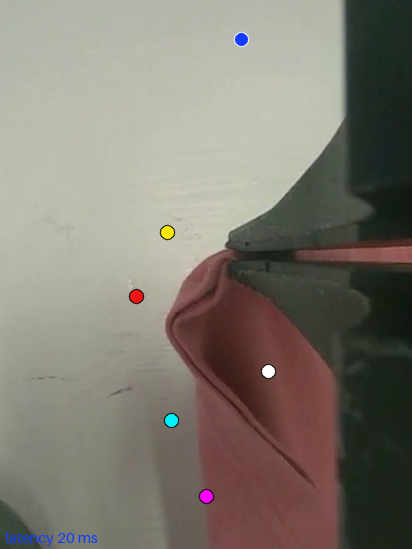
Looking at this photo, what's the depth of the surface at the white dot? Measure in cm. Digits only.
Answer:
20.5
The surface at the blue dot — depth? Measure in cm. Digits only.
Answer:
36.7
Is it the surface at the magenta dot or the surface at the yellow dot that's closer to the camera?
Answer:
surface at the magenta dot
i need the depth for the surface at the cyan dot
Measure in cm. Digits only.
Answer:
28.6
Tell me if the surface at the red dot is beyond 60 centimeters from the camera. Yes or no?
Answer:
No.
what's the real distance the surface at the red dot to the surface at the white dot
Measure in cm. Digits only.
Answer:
12.1
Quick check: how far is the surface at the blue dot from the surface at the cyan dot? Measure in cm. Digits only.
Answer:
25.8
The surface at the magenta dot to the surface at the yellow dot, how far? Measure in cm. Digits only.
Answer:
14.5
